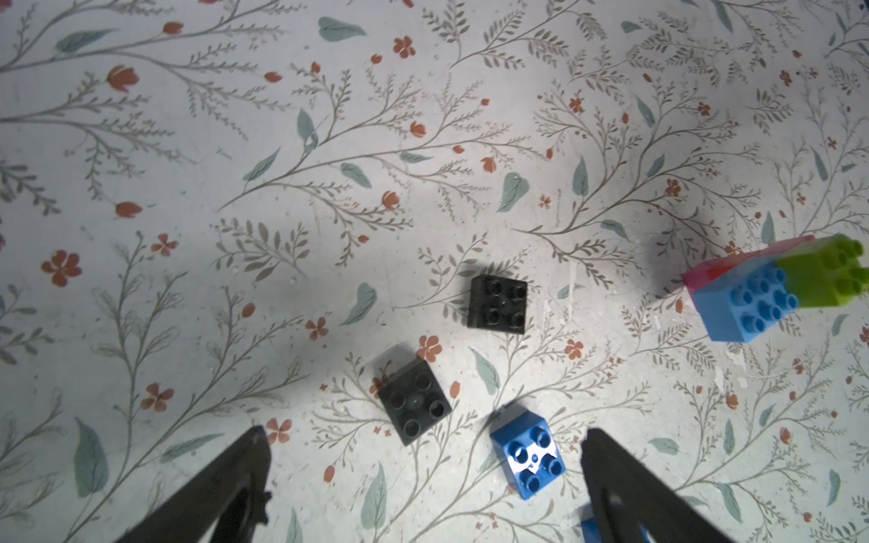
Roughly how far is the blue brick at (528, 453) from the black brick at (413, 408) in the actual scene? Approx. 2.8 in.
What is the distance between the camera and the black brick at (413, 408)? Approx. 6.5 in.
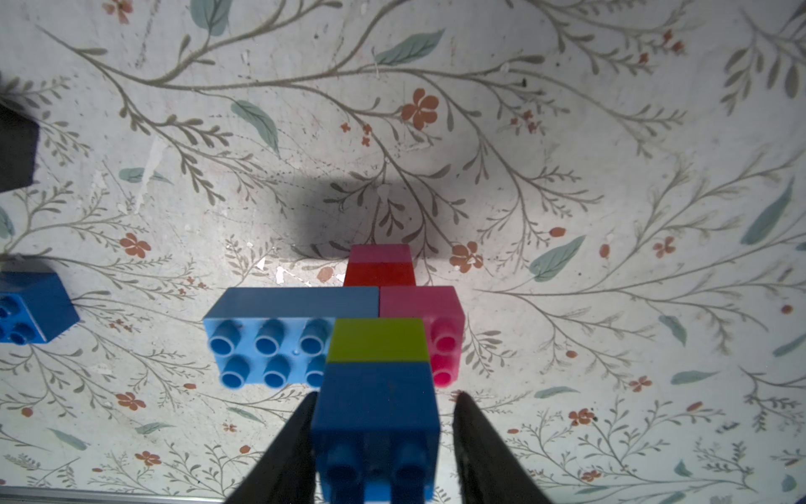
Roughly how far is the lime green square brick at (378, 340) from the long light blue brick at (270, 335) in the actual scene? Approx. 1.6 in.
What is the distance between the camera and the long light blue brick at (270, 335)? Approx. 3.9 in.
